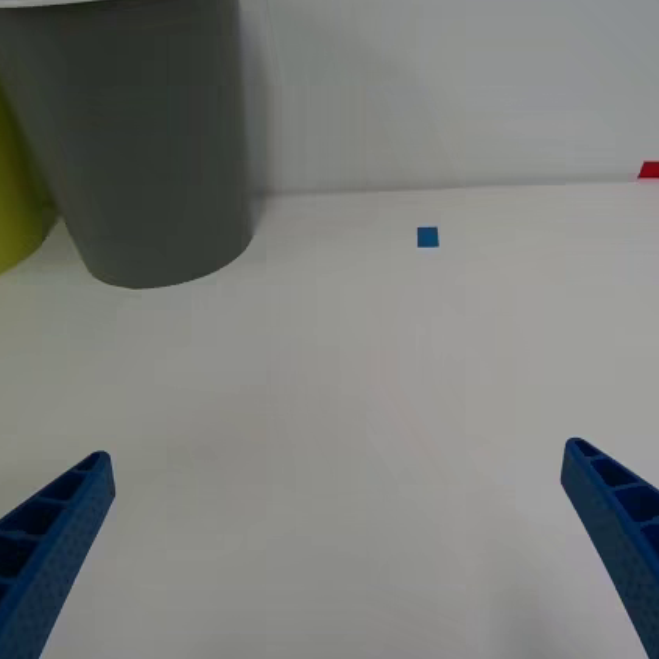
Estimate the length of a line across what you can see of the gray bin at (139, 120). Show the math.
Actual span ≈ 16.7 cm
Edges: (26, 140), (245, 116)
Span in the image = sqrt((245 - 26)^2 + (140 - 116)^2) = 220 px
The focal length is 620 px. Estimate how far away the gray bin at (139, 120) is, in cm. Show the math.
Depth = focal length * actual span / span in the image = 620 * 16.7 / 220 = 47.1 cm
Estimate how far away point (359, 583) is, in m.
0.283
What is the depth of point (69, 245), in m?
0.596
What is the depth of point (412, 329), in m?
0.444
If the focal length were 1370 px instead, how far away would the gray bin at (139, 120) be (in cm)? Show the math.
Depth = focal length * actual span / span in the image = 1370 * 16.7 / 220 = 104.0 cm
